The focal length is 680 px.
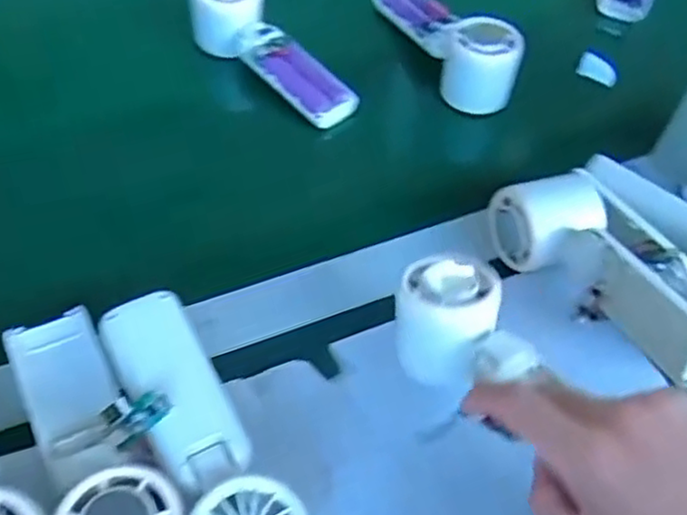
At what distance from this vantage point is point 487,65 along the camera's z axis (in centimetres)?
53.5

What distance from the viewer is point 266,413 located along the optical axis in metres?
0.379

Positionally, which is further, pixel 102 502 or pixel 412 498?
pixel 412 498

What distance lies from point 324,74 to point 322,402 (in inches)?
11.02

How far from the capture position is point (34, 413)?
347 millimetres

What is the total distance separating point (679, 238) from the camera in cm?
45.1

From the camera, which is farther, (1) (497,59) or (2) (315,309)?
(1) (497,59)

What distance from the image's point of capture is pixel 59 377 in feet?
1.196

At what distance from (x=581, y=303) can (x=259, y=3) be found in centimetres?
34.7

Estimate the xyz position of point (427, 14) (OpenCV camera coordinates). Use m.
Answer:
(0.072, -0.207, 0.591)

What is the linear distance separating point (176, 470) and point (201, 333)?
0.350ft

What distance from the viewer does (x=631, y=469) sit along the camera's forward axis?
10.39 inches

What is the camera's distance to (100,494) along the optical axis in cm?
30.0

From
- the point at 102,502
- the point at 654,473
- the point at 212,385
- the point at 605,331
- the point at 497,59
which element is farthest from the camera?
the point at 497,59

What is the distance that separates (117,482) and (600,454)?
0.211m

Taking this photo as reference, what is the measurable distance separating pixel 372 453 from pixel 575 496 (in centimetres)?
12.5

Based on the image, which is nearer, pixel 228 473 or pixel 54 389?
pixel 228 473

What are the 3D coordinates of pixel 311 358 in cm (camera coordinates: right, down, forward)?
(-1.9, 6.1, 40.5)

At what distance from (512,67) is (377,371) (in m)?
0.280

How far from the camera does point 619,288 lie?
1.324 ft

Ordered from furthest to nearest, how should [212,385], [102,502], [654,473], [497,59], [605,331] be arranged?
[497,59] → [605,331] → [212,385] → [102,502] → [654,473]

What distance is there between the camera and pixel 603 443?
0.881 ft

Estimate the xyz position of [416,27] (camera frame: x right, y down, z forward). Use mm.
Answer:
(62, -195, 588)
